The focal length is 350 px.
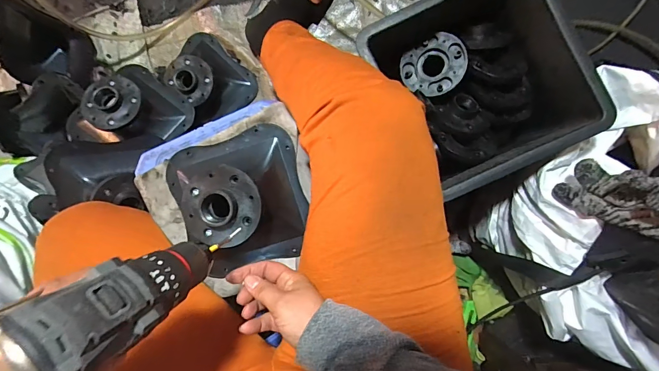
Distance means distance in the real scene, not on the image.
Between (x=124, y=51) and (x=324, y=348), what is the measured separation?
0.771 metres

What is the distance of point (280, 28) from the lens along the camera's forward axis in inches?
22.79

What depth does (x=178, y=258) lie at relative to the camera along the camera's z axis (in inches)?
10.81

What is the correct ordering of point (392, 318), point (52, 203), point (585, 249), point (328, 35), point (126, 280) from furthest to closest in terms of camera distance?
point (328, 35)
point (52, 203)
point (585, 249)
point (392, 318)
point (126, 280)

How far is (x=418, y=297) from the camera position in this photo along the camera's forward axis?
13.60 inches

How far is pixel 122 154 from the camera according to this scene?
60.0 cm

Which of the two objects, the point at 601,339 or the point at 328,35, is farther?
the point at 328,35

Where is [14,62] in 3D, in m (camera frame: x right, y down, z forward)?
(-0.662, -0.258, 0.732)

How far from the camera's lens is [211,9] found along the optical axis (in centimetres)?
73.5

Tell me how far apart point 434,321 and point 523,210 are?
28.8cm

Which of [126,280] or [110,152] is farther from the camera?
[110,152]

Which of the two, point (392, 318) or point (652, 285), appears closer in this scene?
point (392, 318)

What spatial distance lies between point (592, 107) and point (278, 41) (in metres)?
0.455

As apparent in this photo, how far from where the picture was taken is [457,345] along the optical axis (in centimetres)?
37.5

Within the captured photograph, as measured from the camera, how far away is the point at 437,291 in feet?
1.169

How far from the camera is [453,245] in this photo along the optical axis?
2.256 feet

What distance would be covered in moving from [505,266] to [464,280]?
96 millimetres

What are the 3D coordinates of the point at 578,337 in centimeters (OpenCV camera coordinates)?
(38.7, 23.6, 54.0)

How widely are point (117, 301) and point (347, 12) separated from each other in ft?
2.276

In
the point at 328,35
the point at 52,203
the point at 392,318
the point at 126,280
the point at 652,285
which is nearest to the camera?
the point at 126,280

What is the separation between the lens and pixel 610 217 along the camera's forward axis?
0.455m

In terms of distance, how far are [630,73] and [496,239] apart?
31.4 centimetres

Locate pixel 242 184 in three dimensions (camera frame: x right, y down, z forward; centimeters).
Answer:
(-10.3, -0.1, 41.4)
